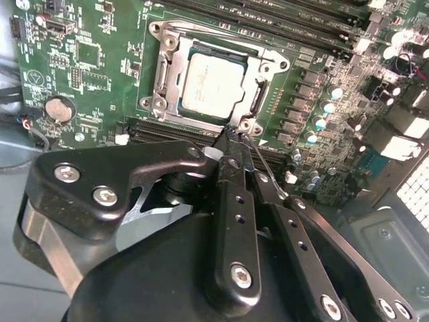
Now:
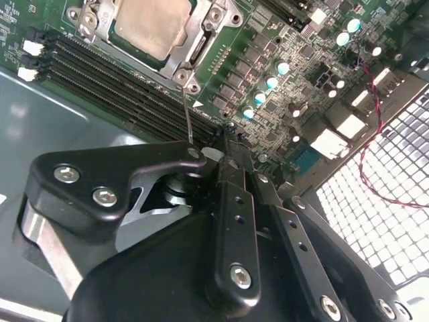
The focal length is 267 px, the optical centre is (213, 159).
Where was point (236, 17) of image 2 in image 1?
[283, 63]
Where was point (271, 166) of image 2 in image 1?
[341, 175]
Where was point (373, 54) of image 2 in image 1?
[424, 56]
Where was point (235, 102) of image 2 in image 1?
[297, 132]
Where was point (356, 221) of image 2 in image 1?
out of view
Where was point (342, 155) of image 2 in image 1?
[415, 155]
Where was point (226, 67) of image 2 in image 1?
[282, 105]
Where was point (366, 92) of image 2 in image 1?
[424, 91]
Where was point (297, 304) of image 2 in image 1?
on the gripper
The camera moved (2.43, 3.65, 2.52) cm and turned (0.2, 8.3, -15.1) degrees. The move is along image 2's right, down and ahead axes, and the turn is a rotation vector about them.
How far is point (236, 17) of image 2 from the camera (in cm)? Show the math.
Match in image 1: (283, 63)
Lens distortion: small
With the camera's turn undone = (283, 63) rotated by (-0.2, -8.3, 15.1) degrees = (265, 83)
Disparity in y = 83 - 17 = 66 px
Pixels from centre = 83 - 159 = -76 px
Depth = (focal length * move down - pixels from centre * move ahead) / disparity = (267 * 3.65 - (-76) * 2.52) / 66 = (974.55 - (-191.52)) / 66 = 1166.07 / 66 = 17.7 cm
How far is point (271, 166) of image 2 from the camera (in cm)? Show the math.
Match in image 1: (341, 175)
Lens distortion: small
With the camera's turn undone = (341, 175) rotated by (-0.2, -8.3, 15.1) degrees = (289, 201)
Disparity in y = 201 - 166 = 35 px
Pixels from centre = 201 - 159 = 42 px
Depth = (focal length * move down - pixels from centre * move ahead) / disparity = (267 * 3.65 - 42 * 2.52) / 35 = (974.55 - 105.84) / 35 = 868.71 / 35 = 24.8 cm
